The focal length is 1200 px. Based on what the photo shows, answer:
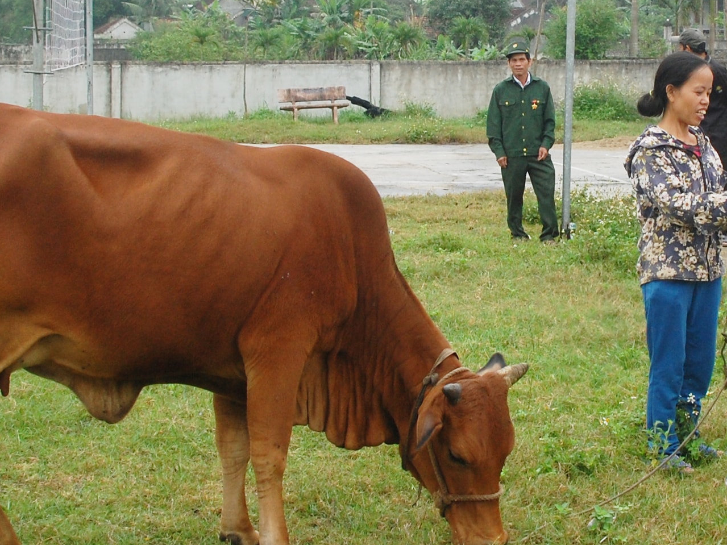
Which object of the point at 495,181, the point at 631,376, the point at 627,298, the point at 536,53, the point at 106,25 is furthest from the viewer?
the point at 106,25

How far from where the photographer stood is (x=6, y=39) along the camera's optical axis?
72.1 metres

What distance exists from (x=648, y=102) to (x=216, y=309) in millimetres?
2016

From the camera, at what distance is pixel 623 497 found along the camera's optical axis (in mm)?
4767

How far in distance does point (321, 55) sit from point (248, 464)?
112ft

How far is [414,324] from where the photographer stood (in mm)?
4587

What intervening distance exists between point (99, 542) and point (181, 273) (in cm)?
116

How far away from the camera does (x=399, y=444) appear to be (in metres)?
4.63

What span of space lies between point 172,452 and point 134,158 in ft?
6.16

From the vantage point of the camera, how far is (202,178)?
4.27 m

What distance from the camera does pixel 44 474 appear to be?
543 cm

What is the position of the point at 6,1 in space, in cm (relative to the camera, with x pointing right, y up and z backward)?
(-2029, 1568, -7219)

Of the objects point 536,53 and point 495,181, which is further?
point 536,53

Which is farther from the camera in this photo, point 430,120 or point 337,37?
point 337,37

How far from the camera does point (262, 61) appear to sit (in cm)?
2985

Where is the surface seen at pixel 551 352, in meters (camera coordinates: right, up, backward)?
(1.10, -0.47, -7.03)

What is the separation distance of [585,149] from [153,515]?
59.4ft

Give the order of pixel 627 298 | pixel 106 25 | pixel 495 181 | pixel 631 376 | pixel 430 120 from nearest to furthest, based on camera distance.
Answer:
pixel 631 376 → pixel 627 298 → pixel 495 181 → pixel 430 120 → pixel 106 25

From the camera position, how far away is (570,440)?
5.35m

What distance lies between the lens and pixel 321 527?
4739mm

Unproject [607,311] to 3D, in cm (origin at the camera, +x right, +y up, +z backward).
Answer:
(164, -27, -802)

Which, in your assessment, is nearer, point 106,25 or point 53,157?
point 53,157

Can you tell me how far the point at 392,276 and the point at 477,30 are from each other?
3942 cm
